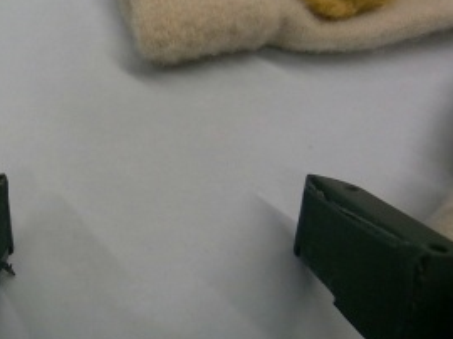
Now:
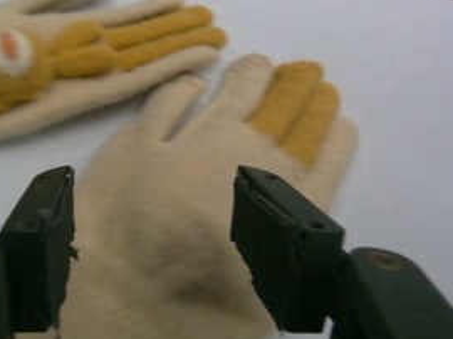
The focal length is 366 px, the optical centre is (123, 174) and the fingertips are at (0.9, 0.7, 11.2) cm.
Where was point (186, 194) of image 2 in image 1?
out of view
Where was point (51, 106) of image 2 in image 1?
[414, 15]
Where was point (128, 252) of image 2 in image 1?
out of view
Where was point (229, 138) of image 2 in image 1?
out of view
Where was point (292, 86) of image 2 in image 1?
out of view
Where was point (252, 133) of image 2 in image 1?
out of view
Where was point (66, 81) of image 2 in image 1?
out of view
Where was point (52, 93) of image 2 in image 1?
[404, 3]
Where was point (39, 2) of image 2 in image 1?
out of view
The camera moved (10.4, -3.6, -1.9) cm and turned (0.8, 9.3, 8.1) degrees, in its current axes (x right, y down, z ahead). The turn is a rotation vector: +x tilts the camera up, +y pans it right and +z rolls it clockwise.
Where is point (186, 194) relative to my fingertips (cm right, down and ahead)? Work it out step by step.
In image 1: out of view, so can't triangulate
Depth ≈ 13.7 cm
Right of the camera = (x - centre x) * depth / focal length = (186 - 123) * 13.7 / 366 = 2.4 cm
Down from the camera = (y - centre y) * depth / focal length = (194 - 174) * 13.7 / 366 = 0.7 cm
From the fingertips = (right, down, depth) - fingertips = (2.4, 0.7, 13.7) - (0.9, 0.7, 11.2) = (1.5, 0.0, 2.5) cm
Between the fingers? no
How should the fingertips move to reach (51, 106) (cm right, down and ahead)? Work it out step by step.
In image 1: (414, 15)
Lens distortion: small
Without the rotation = (414, 15) rotated by (-0.8, -9.3, -8.1) degrees = (305, 5)
Parallax in x = 305 - 51 = 254 px
Pixels from centre = 305 - 123 = 182 px
Depth = (focal length * move right - pixels from centre * move ahead) / parallax = (366 * 10.4 - 182 * (-1.9)) / 254 = (3806.4 - (-345.8)) / 254 = 4152.2 / 254 = 16.3 cm
Right of the camera = (x - centre x) * depth / focal length = (51 - 123) * 16.3 / 366 = -3.2 cm
Down from the camera = (y - centre y) * depth / focal length = (106 - 174) * 16.3 / 366 = -3.0 cm
From the fingertips = (right, down, depth) - fingertips = (-3.2, -3.0, 16.3) - (0.9, 0.7, 11.2) = (-4.1, -3.7, 5.1) cm
Between the fingers? no
